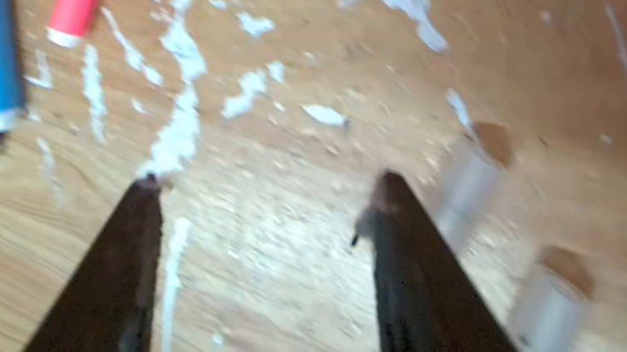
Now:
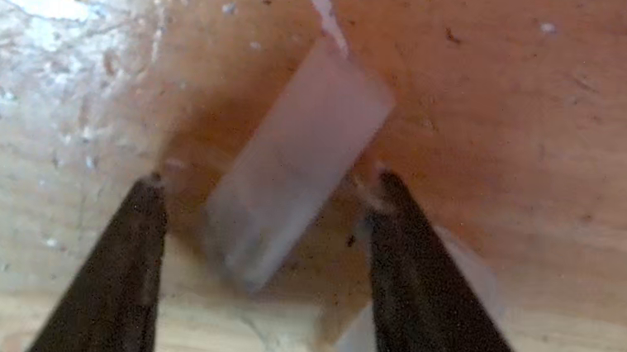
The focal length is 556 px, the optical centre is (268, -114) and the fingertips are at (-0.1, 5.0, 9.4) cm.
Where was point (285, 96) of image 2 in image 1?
[448, 173]
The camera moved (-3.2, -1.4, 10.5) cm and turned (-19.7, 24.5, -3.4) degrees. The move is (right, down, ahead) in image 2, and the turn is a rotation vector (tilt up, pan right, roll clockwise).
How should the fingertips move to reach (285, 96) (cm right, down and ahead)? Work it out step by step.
In image 1: (448, 173)
Lens distortion: small, but non-square pixels can throw off triangulation
Depth by eye ≈ 9.7 cm
Right of the camera ≈ 0.3 cm
Down from the camera ≈ 3.4 cm
From the fingertips = (right, down, depth) − fingertips = (0.3, 3.4, 9.7) − (-0.1, 5.0, 9.4) = (0.4, -1.6, 0.3) cm
Is that point where the fingertips would close? maybe
